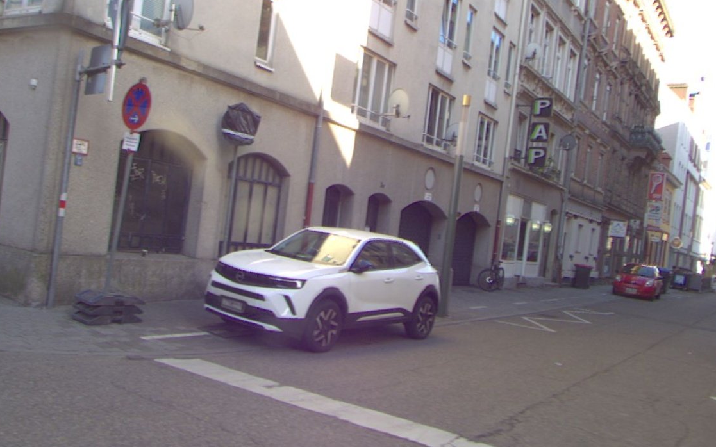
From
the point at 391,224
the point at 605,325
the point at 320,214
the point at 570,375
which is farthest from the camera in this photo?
the point at 605,325

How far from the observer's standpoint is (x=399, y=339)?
10098 mm

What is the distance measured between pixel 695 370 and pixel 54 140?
1067cm

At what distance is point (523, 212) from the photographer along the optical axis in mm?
23549

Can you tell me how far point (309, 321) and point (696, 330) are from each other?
15.4 metres

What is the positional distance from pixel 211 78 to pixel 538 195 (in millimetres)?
17319

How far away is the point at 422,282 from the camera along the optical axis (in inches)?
390

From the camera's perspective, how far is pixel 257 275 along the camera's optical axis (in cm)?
781

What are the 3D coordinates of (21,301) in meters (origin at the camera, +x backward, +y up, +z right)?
(-8.05, -0.98, -4.39)

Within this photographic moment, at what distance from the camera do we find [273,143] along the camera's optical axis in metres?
11.6

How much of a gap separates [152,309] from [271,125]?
4.05 metres

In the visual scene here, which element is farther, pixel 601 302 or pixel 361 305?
pixel 601 302

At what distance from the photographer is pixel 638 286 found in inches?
1112

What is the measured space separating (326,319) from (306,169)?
16.6 ft

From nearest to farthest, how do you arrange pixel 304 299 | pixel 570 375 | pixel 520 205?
1. pixel 304 299
2. pixel 570 375
3. pixel 520 205

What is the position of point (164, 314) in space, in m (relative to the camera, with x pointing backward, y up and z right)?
(-8.92, -1.25, -2.78)

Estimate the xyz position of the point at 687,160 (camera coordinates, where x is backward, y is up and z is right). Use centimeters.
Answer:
(-6016, 563, 3042)

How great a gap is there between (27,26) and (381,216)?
9.26 meters

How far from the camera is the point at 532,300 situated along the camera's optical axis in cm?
2087

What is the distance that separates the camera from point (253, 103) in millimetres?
11047

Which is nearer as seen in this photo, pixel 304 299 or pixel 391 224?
pixel 304 299

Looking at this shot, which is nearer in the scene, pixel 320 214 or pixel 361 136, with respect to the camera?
pixel 320 214

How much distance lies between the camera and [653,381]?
914 cm
